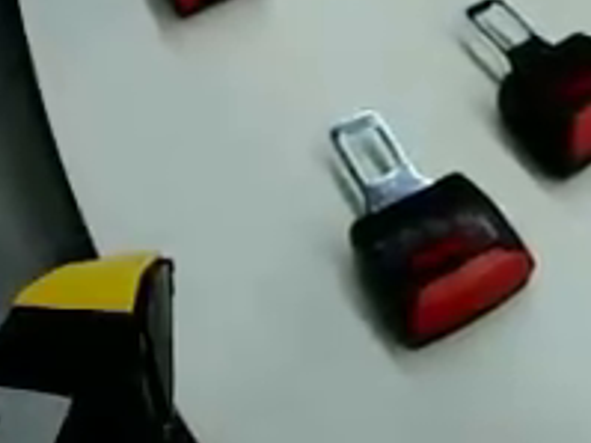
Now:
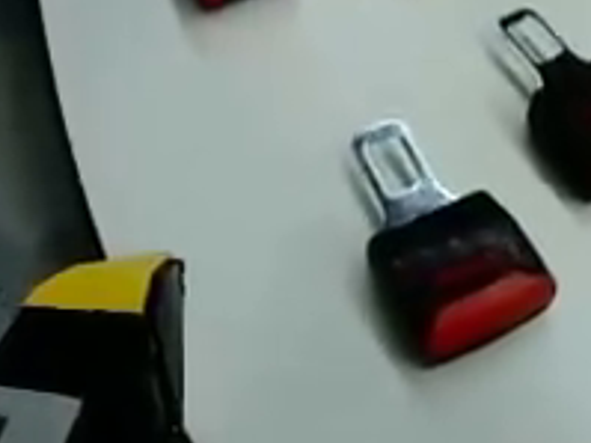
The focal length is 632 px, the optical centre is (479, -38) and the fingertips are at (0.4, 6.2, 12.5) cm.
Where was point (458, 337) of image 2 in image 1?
[442, 317]
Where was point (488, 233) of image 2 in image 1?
[465, 213]
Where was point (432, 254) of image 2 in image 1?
[412, 236]
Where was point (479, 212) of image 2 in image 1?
[456, 194]
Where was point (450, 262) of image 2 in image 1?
[430, 243]
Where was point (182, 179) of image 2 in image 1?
[166, 174]
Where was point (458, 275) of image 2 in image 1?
[439, 255]
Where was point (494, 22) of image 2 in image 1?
[461, 11]
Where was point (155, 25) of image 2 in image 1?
[134, 31]
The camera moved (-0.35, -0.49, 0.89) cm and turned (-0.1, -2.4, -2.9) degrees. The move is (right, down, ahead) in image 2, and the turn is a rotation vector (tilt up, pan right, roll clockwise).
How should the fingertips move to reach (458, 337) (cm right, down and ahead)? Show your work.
Same point in image 1: (442, 317)
Lens distortion: too large to triangulate
Estimated depth ≈ 17.5 cm
Right of the camera ≈ -0.6 cm
Down from the camera ≈ 11.9 cm
From the fingertips = (right, down, depth) - fingertips = (-0.6, 11.9, 17.5) - (0.4, 6.2, 12.5) = (-1.0, 5.7, 5.0) cm
Between the fingers? no
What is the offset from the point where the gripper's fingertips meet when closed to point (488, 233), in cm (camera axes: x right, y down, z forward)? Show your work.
Same point in image 1: (465, 213)
Lens distortion: too large to triangulate
Estimated depth ≈ 19.2 cm
Right of the camera ≈ 0.3 cm
Down from the camera ≈ 8.8 cm
From the fingertips = (right, down, depth) - fingertips = (0.3, 8.8, 19.2) - (0.4, 6.2, 12.5) = (-0.1, 2.6, 6.7) cm
Between the fingers? no
